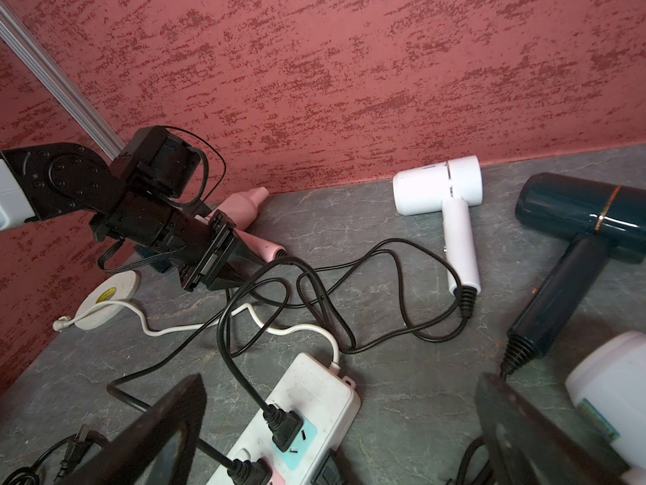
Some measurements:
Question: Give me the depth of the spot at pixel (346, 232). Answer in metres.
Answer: Its depth is about 0.46 m.

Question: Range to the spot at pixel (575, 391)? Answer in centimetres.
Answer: Depth: 19 cm.

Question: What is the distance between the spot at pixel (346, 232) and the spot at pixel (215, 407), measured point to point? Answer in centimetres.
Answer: Approximately 29 cm.

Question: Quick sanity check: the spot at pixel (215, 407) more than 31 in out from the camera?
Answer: no

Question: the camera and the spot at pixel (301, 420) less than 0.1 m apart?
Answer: no

